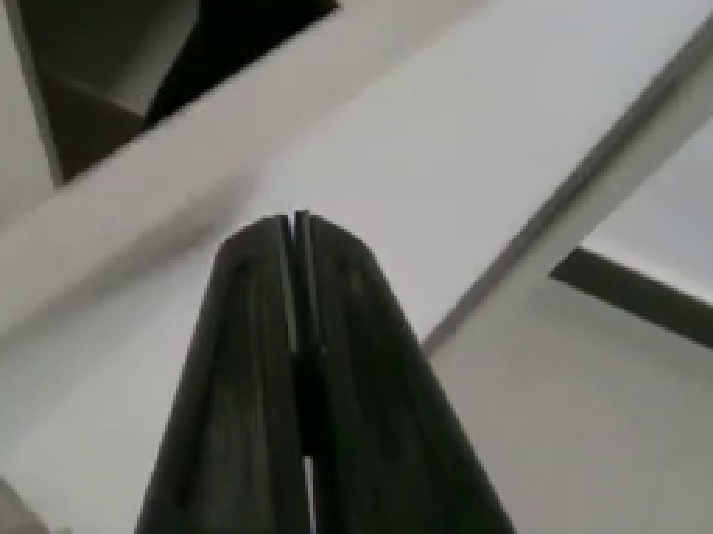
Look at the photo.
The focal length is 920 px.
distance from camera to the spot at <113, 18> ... 663mm
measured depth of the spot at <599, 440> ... 1048mm
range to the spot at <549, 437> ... 1042mm
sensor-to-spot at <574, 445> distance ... 1042mm
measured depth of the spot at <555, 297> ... 1098mm
